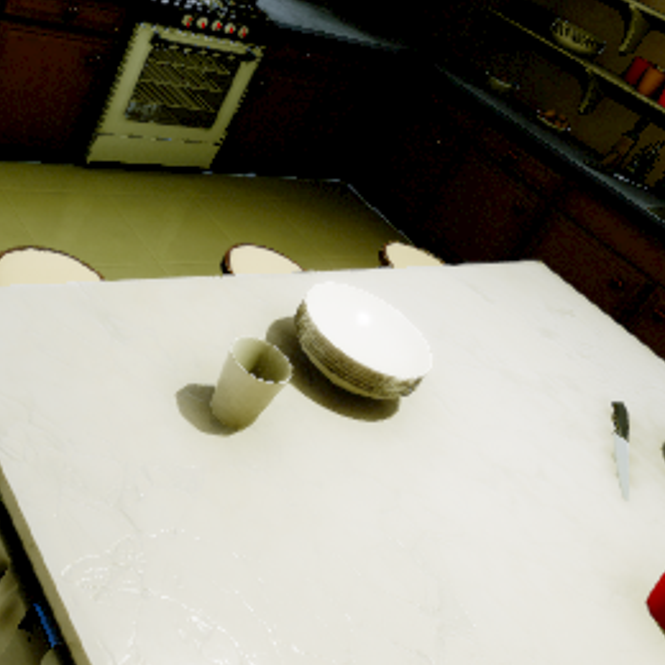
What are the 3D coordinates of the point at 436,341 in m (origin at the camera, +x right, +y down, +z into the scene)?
(0.23, 0.00, 2.07)

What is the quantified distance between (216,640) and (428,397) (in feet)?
2.79

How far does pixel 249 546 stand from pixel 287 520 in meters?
0.10

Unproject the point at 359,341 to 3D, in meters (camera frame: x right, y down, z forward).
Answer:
(0.04, 0.00, 1.77)

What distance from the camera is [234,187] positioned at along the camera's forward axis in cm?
414

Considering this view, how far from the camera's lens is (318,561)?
4.34 ft

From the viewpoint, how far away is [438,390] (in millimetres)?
1897

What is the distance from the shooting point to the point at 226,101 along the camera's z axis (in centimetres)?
376

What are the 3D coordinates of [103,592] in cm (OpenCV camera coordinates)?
(-30, 33, 108)

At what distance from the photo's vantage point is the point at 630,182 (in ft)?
13.8

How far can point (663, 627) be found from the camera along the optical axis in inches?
64.4

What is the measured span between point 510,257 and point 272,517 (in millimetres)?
3198

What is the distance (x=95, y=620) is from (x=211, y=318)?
734 millimetres

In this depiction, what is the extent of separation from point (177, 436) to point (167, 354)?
0.66ft

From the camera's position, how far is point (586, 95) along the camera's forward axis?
14.5 feet

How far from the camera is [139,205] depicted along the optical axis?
139 inches

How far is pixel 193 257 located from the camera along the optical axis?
3418 mm

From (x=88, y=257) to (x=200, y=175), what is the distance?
119cm
